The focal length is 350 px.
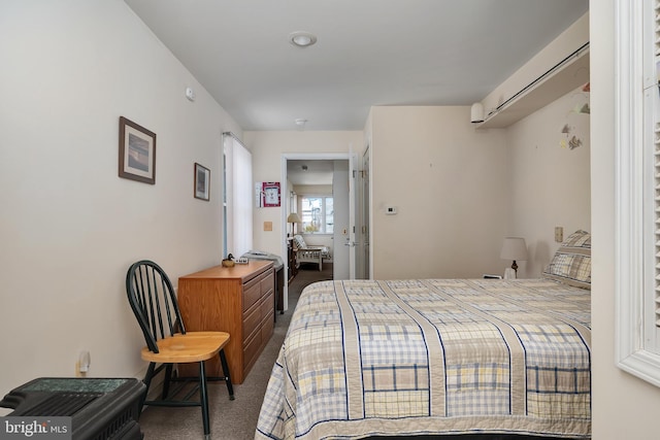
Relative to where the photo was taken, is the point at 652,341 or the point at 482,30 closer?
the point at 652,341

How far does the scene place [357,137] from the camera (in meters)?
4.88

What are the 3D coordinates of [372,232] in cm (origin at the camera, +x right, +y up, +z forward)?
(48, -14, 393)

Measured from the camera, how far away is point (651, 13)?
0.84m

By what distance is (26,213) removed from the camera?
139 centimetres

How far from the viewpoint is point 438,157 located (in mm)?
3930

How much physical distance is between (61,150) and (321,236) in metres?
8.53

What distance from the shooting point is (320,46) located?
2549 mm

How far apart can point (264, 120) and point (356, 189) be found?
4.73ft

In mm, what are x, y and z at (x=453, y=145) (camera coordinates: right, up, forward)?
(1384, 834, 3930)

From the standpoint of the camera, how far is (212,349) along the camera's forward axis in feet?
6.63

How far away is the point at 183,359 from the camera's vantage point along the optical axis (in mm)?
1898

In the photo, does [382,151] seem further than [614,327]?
Yes

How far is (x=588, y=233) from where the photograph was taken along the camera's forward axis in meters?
2.46

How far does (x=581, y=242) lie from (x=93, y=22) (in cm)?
323

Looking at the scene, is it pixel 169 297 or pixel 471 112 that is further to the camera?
pixel 471 112

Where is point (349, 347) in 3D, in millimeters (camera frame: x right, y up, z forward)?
(77, -518, 1417)

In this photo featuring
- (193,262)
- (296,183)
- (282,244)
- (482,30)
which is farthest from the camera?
(296,183)

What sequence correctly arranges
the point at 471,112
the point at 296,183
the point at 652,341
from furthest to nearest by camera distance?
1. the point at 296,183
2. the point at 471,112
3. the point at 652,341

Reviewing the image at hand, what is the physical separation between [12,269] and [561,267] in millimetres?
3080

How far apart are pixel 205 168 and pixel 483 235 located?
304 centimetres

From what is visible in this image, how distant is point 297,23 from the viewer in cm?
226

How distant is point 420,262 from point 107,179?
3082mm
